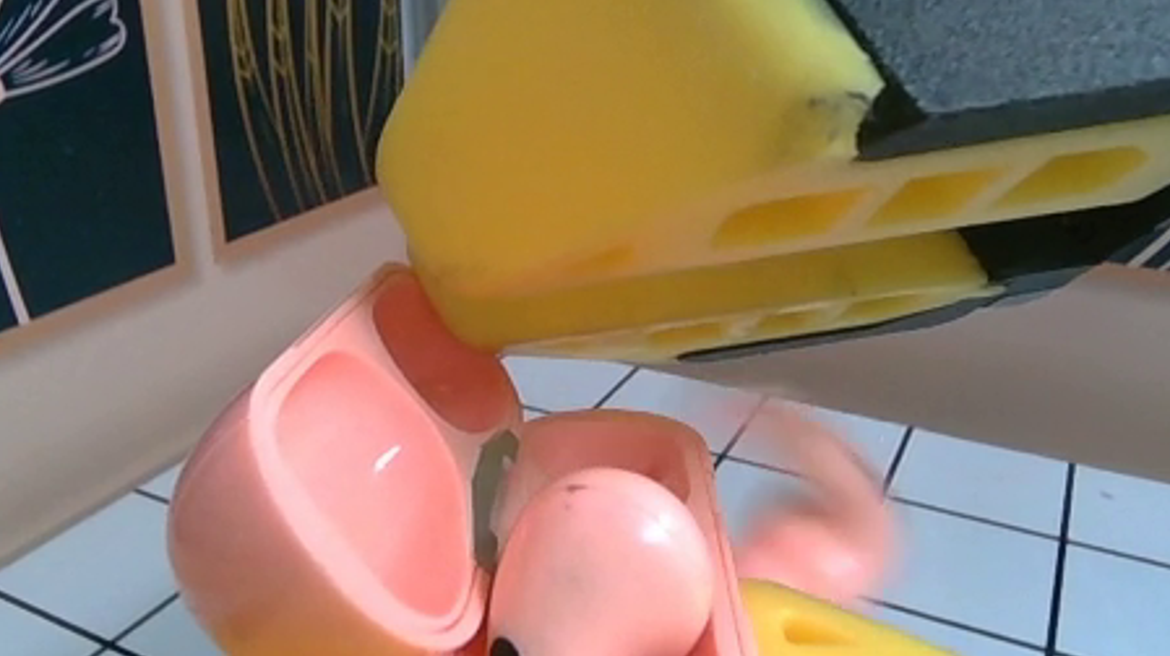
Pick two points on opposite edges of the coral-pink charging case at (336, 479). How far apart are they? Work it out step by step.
True span ≈ 2.2 cm
Opposite edges: (250, 389), (478, 628)
Span in the image = √((478 − 250)² + (628 − 389)²) = 330 px
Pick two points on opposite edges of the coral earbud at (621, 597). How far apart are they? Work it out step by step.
True span ≈ 1.5 cm
Opposite edges: (491, 597), (712, 597)
Span in the image = 712 − 491 = 221 px
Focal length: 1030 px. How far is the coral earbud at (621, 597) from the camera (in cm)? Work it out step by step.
Distance = focal length × true span ÷ span in the image = 1030 × 1.5 ÷ 221 = 7.0 cm
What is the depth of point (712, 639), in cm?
6.9
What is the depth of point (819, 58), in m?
0.06
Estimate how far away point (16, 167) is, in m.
0.55
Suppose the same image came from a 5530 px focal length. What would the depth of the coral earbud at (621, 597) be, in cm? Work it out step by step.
Distance = focal length × true span ÷ span in the image = 5530 × 1.5 ÷ 221 = 37.5 cm
